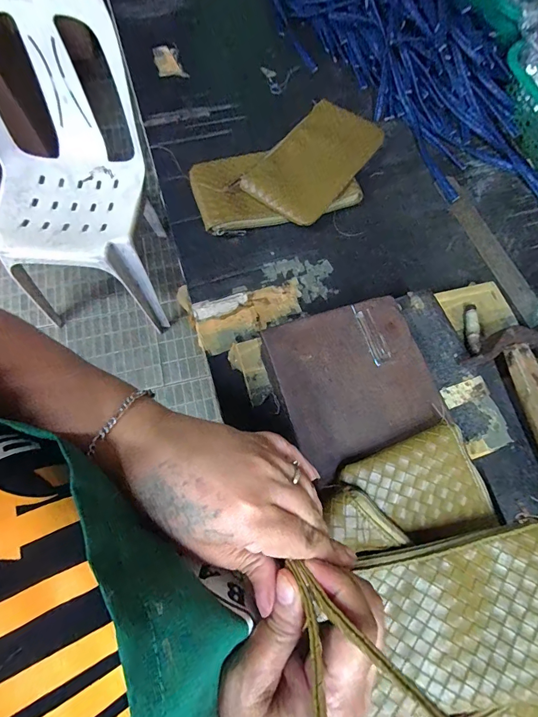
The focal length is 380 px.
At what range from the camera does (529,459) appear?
0.366 meters

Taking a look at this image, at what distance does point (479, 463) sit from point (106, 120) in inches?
76.84

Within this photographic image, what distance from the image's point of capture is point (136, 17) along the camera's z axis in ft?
2.139

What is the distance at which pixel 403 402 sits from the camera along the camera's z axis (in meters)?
0.329

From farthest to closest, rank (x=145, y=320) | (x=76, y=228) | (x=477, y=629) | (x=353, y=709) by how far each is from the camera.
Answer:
1. (x=145, y=320)
2. (x=76, y=228)
3. (x=477, y=629)
4. (x=353, y=709)

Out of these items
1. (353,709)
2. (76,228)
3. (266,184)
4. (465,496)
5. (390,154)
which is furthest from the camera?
(76,228)

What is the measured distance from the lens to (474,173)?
0.516 metres

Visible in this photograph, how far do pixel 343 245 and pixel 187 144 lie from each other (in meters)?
0.273

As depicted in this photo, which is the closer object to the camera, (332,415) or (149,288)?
(332,415)

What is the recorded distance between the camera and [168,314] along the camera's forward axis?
52.57 inches

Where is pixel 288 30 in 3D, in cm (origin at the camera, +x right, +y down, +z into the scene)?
(3.1, -52.1, 60.1)

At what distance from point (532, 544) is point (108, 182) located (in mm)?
1182

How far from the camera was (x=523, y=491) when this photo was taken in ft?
1.171

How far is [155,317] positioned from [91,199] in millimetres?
378

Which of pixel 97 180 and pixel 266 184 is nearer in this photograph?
pixel 266 184

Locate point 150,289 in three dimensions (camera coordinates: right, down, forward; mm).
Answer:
(-354, -208, 1130)

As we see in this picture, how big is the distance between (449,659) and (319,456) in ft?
0.516

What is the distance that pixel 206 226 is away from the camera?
468mm

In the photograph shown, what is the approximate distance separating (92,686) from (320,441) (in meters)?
0.218

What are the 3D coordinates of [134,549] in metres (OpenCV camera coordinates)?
(-0.055, 0.078, 0.154)

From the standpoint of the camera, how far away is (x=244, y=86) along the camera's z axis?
0.570 m

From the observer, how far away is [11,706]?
4.94 inches

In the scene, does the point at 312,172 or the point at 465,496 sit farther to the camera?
the point at 312,172
